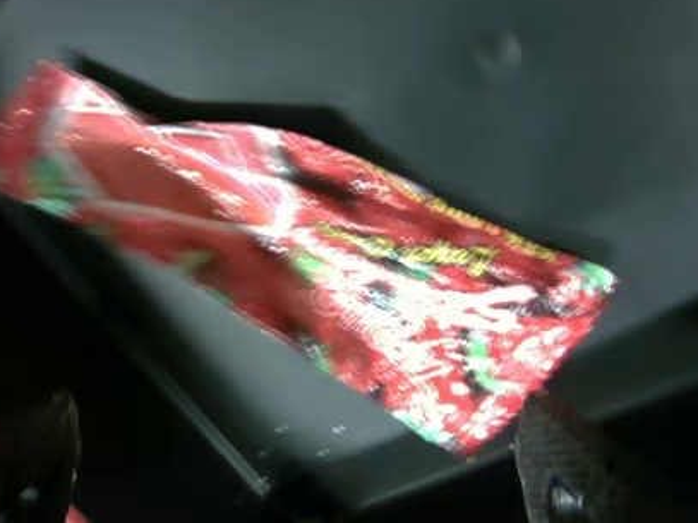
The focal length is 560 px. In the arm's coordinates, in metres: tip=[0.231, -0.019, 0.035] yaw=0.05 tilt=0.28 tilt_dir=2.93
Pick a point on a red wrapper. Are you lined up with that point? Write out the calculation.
Red wrapper: pixel (436, 309)
Spot straight below the gripper: (338, 312)
Gap right in the picture ≈ 0.021 m
Gap up in the picture ≈ 0.004 m
Picture right, in the arm's axes = (cos(yaw), sin(yaw)) = (cos(0.05), sin(0.05)) = (0.999, 0.050)
Picture up, in the arm's axes = (-sin(yaw), cos(yaw)) = (-0.050, 0.999)
Move = gap right * picture right + gap up * picture up = 0.021 * (0.999, 0.050) + 0.004 * (-0.050, 0.999) = (0.021, 0.005) m
Goal = tip + move = (0.231, -0.019) + (0.021, 0.005) = (0.252, -0.014) m
Distance to move = sqrt(0.021^2 + 0.005^2) = 0.022 m
Lined up (within 0.02 m)? 0.022 >= 0.02, so no
